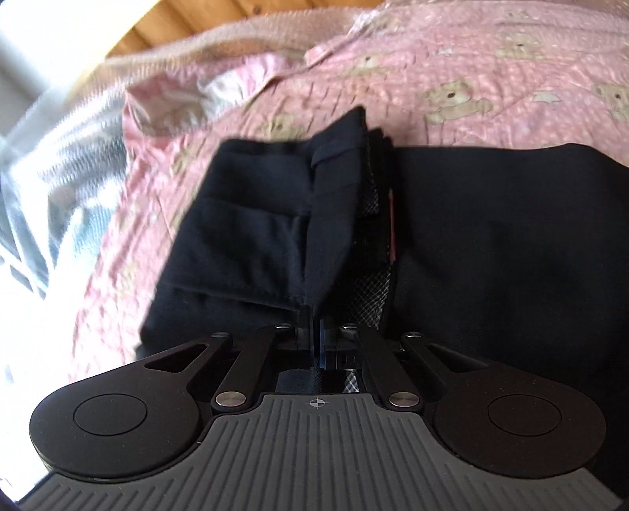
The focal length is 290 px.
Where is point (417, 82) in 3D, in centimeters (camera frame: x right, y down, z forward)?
(6.9, -12.9, 17.3)

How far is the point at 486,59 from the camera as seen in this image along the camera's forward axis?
156mm

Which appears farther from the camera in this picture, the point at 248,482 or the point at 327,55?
the point at 327,55

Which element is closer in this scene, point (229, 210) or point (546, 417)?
point (546, 417)

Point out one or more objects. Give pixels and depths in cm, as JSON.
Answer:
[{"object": "bedspread", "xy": [472, 59], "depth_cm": 16.1}]

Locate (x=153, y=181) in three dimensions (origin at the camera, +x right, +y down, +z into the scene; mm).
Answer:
(-190, -93, 287)

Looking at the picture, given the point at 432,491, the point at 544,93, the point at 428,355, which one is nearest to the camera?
the point at 432,491

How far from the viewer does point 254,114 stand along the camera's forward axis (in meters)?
0.247

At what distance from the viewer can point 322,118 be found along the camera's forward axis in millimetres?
198

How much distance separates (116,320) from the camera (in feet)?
0.667

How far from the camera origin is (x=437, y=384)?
68mm

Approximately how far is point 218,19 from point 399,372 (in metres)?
0.335

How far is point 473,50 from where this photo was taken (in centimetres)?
16.4

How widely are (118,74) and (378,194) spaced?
370mm

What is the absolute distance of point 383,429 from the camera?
5.2 cm

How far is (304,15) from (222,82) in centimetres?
11.5

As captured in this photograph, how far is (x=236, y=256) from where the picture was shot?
161mm

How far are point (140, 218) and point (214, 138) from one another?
0.111m
